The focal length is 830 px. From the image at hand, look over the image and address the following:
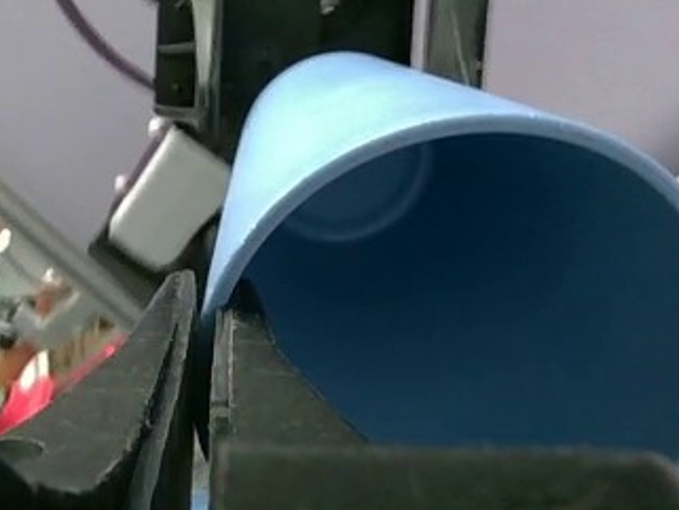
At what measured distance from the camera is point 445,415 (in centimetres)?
18.5

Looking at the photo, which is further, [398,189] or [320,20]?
[320,20]

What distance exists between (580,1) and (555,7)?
26 mm

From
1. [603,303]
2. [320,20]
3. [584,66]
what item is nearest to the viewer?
[603,303]

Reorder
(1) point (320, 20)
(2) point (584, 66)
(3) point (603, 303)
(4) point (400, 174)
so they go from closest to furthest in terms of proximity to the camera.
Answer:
(3) point (603, 303) < (4) point (400, 174) < (1) point (320, 20) < (2) point (584, 66)

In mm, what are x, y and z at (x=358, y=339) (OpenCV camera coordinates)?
(4, 21, 211)

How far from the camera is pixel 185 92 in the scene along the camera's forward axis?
0.29m

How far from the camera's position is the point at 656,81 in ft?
2.93

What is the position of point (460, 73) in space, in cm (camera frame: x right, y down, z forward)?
(3.6, -5.5, 25.2)

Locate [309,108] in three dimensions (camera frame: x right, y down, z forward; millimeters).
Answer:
(-6, -30, 171)

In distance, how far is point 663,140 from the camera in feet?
3.04

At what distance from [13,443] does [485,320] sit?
14.0 centimetres

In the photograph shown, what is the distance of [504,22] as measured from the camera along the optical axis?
832 millimetres

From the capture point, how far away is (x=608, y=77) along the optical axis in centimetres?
88.0

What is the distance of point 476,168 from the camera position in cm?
21.6

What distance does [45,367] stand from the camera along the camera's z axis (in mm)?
1594

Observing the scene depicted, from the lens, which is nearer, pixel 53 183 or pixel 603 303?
pixel 603 303

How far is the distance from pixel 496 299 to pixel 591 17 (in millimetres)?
726

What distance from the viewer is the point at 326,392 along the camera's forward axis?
189 mm

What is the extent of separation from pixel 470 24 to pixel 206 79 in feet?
0.28

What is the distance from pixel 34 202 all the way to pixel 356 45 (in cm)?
58.6

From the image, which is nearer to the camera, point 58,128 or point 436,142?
point 436,142
